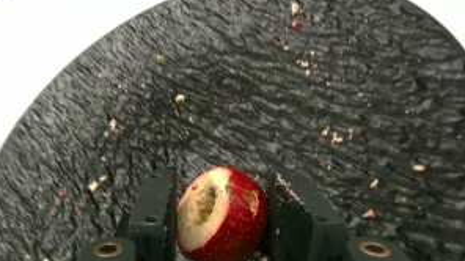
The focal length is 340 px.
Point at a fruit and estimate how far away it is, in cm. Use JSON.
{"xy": [222, 209], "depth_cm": 8.7}
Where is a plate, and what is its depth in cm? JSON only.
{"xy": [333, 90], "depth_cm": 13.3}
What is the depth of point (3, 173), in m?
0.175
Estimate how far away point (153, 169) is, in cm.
15.3
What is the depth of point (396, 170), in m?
0.103
